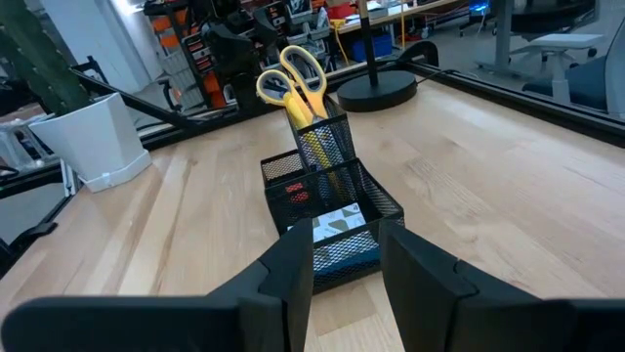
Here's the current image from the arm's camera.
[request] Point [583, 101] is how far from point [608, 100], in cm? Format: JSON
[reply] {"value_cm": 8.8}
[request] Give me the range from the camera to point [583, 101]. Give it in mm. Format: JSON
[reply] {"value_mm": 1258}
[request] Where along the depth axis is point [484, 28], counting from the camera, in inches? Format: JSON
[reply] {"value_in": 162.8}
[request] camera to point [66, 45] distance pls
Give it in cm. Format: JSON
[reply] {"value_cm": 444.9}
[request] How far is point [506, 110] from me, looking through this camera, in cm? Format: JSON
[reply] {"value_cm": 44.9}
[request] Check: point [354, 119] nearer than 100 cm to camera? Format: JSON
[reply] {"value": true}
